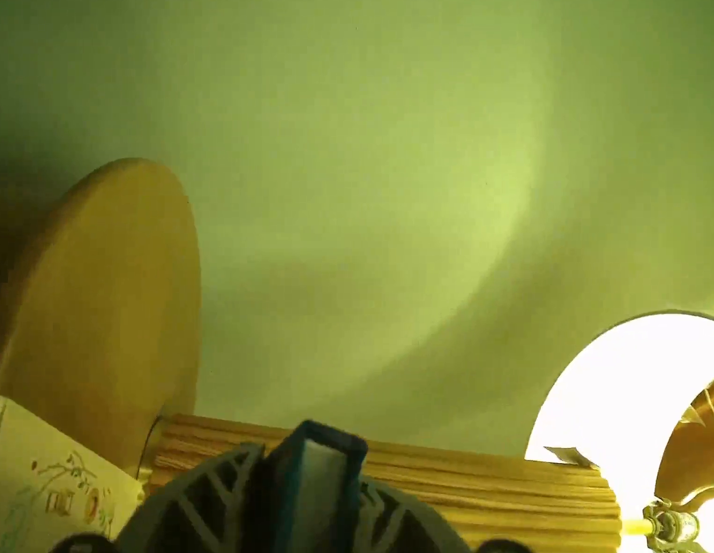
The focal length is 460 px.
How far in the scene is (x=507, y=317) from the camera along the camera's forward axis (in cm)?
73.3

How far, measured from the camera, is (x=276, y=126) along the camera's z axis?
511 mm

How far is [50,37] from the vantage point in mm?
426

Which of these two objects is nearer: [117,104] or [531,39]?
[531,39]

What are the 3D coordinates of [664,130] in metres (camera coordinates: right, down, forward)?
(0.342, -0.167, 0.503)

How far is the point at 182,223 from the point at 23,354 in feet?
0.818

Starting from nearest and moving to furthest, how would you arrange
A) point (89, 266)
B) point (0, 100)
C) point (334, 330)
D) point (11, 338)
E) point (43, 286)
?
1. point (11, 338)
2. point (43, 286)
3. point (89, 266)
4. point (0, 100)
5. point (334, 330)

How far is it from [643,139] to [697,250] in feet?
0.727

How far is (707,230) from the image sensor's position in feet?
1.960

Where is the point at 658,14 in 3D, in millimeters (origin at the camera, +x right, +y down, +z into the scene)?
(290, -254, 414)

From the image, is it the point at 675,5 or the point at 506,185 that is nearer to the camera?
the point at 675,5

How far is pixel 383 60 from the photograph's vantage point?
463 millimetres

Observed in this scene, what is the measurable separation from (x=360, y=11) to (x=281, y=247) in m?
0.308

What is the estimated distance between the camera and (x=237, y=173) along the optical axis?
553mm

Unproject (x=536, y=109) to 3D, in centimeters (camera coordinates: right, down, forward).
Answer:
(19.0, -17.6, 49.7)

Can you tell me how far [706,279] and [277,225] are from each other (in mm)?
630

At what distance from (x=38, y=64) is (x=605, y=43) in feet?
1.906

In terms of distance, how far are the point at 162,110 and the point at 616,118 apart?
0.491m

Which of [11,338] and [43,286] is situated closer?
[11,338]

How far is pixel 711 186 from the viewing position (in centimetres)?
55.0

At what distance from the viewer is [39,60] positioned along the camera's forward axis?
0.440 meters

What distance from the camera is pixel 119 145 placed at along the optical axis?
1.702 feet

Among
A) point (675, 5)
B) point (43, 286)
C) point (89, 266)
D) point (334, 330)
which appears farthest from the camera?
point (334, 330)
